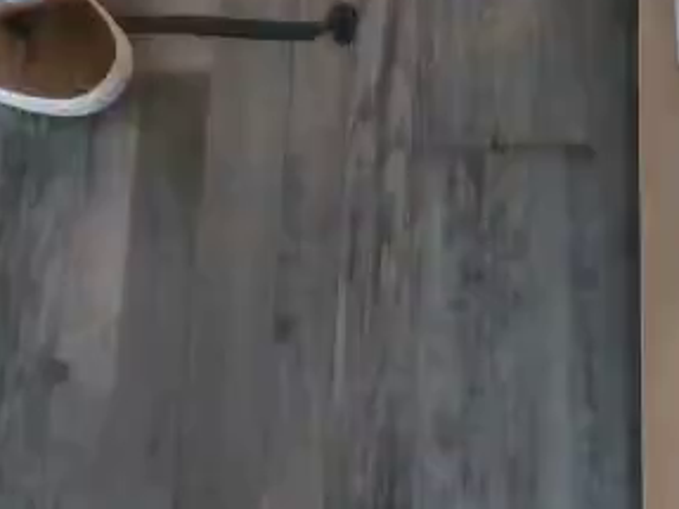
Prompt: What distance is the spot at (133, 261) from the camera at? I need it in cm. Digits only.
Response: 112.2

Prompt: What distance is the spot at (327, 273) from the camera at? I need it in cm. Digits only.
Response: 110.1

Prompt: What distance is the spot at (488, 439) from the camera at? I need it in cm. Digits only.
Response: 104.3

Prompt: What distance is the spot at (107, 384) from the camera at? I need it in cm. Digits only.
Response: 109.0

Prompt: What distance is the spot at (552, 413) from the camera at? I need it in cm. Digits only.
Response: 104.4

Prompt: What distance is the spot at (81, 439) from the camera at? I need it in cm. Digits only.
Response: 107.9

